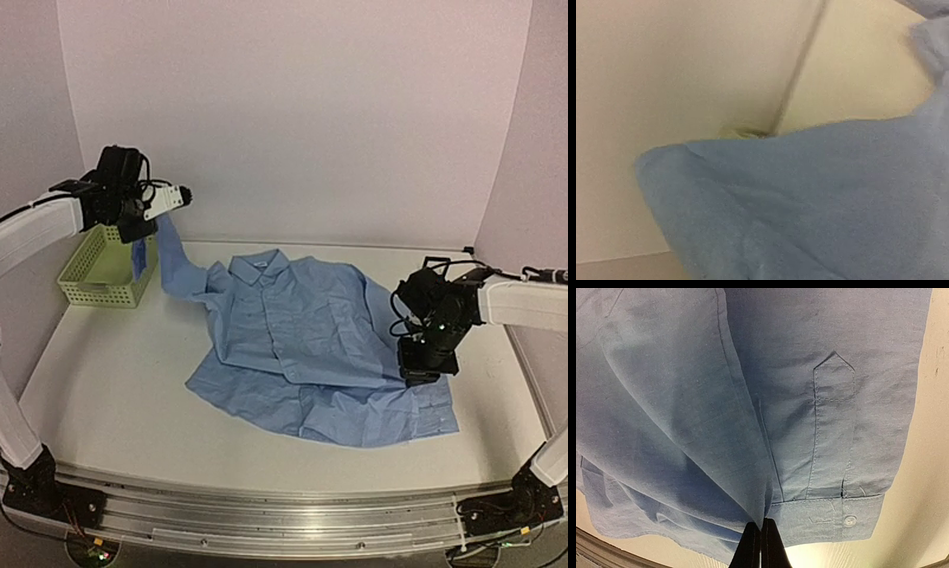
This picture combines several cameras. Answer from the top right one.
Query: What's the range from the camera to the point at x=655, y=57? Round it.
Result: about 36 cm
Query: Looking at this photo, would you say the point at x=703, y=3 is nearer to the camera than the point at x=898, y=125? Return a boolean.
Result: false
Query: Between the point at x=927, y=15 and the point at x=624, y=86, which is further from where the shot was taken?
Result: the point at x=624, y=86
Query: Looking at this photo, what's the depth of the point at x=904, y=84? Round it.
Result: about 32 cm
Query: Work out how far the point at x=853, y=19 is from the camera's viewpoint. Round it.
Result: about 36 cm
